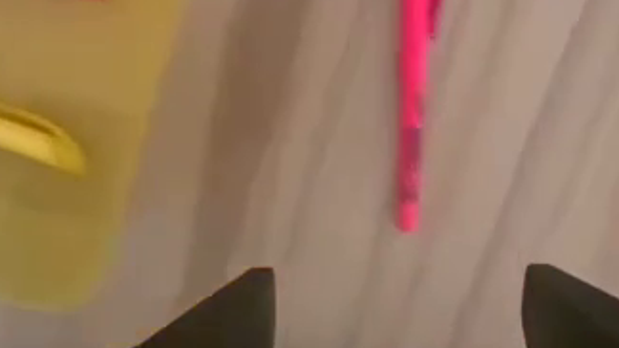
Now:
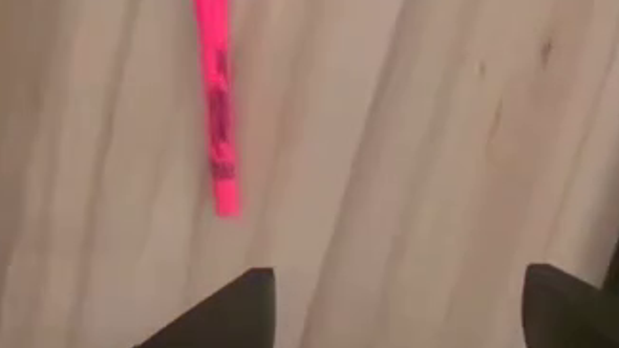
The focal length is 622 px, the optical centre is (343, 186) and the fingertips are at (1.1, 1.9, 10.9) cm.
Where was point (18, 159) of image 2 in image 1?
[245, 183]
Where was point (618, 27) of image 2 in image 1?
out of view
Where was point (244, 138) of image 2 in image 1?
[426, 171]
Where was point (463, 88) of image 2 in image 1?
[599, 139]
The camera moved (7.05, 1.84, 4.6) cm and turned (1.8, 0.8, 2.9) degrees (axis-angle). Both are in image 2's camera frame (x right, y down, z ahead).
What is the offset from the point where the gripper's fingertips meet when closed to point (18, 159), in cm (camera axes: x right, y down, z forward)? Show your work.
In image 1: (245, 183)
Lens distortion: small
With the camera's turn undone = (245, 183) rotated by (-1.8, -0.8, -2.9) degrees = (237, 208)
Shift in x = 237 - 18 = 219 px
Pixels from centre = 237 - 343 = -106 px
Depth = (focal length × move right - pixels from centre × move ahead) / shift = (622 × 7.05 - (-106) × 4.6) / 219 = (4385.1 - (-487.6)) / 219 = 4872.7 / 219 = 22.2 cm
Right of the camera ≈ -11.7 cm
Down from the camera ≈ -1.0 cm
Offset = (right, down, depth) - fingertips = (-11.7, -1.0, 22.2) - (1.1, 1.9, 10.9) = (-12.8, -2.9, 11.3) cm
Would the fingertips close on that exact spot? no
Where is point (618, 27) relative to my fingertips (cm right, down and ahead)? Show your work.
In image 1: out of view, so can't triangulate
Depth by eye ≈ 26.5 cm
Right of the camera = (x - centre x) × depth / focal length = (618 - 343) × 26.5 / 622 = 11.7 cm
Down from the camera = (y - centre y) × depth / focal length = (27 - 186) × 26.5 / 622 = -6.8 cm
Offset = (right, down, depth) - fingertips = (11.7, -6.8, 26.5) - (1.1, 1.9, 10.9) = (10.6, -8.7, 15.6) cm
Would the fingertips close on that exact spot? no
